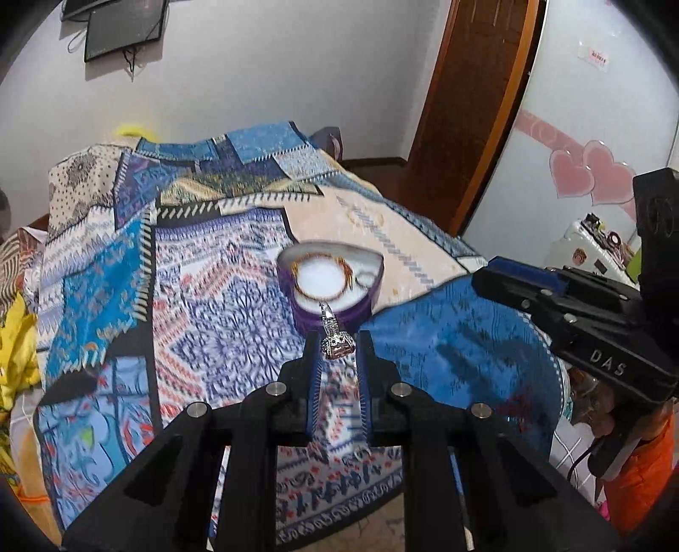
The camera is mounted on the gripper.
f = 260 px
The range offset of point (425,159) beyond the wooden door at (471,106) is 54 centimetres.
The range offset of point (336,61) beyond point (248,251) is 94 centimetres.
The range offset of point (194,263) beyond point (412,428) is 18 centimetres.
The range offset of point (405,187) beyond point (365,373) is 181 centimetres.
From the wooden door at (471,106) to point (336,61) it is 98 centimetres.
